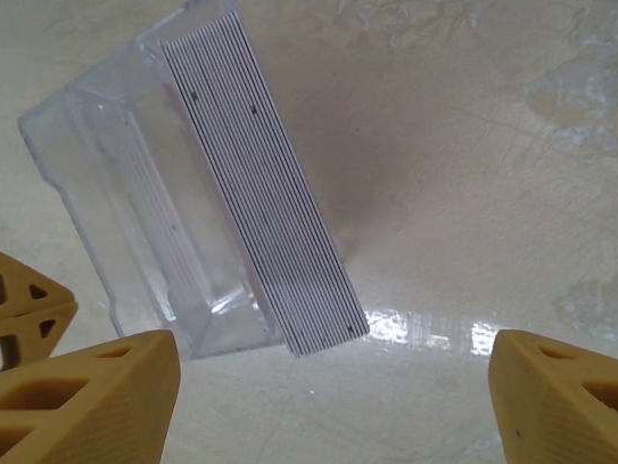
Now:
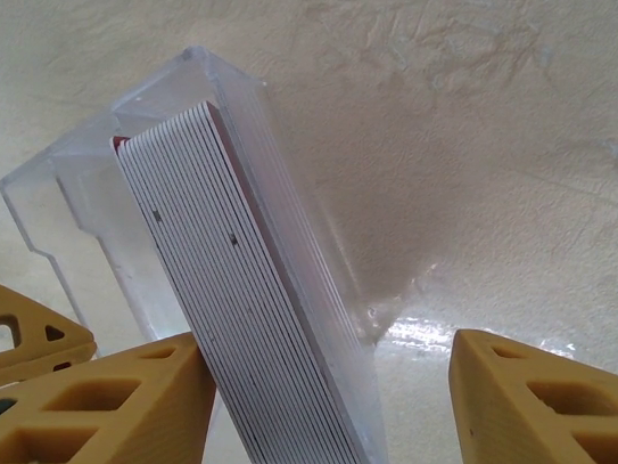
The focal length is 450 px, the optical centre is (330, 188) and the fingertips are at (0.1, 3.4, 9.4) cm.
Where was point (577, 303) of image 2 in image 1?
[503, 215]
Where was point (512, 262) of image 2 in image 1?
[454, 185]
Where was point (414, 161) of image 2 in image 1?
[377, 105]
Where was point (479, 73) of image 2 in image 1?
[426, 33]
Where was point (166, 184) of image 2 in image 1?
[204, 72]
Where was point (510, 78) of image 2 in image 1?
[449, 36]
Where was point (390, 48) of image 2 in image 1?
[358, 14]
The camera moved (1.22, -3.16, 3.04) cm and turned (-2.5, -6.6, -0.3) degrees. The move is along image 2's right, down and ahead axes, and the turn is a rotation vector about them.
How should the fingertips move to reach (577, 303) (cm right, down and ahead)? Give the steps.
In image 1: (503, 215)
Lens distortion: small
Corrected for the turn = (503, 215) rotated by (2.5, 6.6, 0.3) degrees = (565, 197)
Parallax in y = 197 − 303 = -106 px
Pixels from centre = 197 − 188 = 9 px
Depth = (focal length × move down − pixels from centre × move ahead) ÷ parallax = (450 × (-3.16) − 9 × 3.04) ÷ (-106) = (-1422 − 27.36) ÷ (-106) = -1449.36 ÷ (-106) = 13.7 cm
Right of the camera = (x − centre x) × depth ÷ focal length = (577 − 330) × 13.7 ÷ 450 = 7.5 cm
Down from the camera = (y − centre y) × depth ÷ focal length = (303 − 188) × 13.7 ÷ 450 = 3.5 cm
Offset = (right, down, depth) − fingertips = (7.5, 3.5, 13.7) − (0.1, 3.4, 9.4) = (7.4, 0.1, 4.3) cm
Would closing now pinch that exact spot? no
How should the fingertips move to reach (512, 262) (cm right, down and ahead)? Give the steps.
In image 1: (454, 185)
Lens distortion: small
Corrected for the turn = (454, 185) rotated by (2.5, 6.6, 0.3) degrees = (512, 166)
Parallax in y = 166 − 262 = -96 px
Pixels from centre = 166 − 188 = -22 px
Depth = (focal length × move down − pixels from centre × move ahead) ÷ parallax = (450 × (-3.16) − (-22) × 3.04) ÷ (-96) = (-1422 − (-66.88)) ÷ (-96) = -1355.12 ÷ (-96) = 14.1 cm
Right of the camera = (x − centre x) × depth ÷ focal length = (512 − 330) × 14.1 ÷ 450 = 5.7 cm
Down from the camera = (y − centre y) × depth ÷ focal length = (262 − 188) × 14.1 ÷ 450 = 2.3 cm
Offset = (right, down, depth) − fingertips = (5.7, 2.3, 14.1) − (0.1, 3.4, 9.4) = (5.6, -1.1, 4.7) cm
Would closing now pinch that exact spot? no
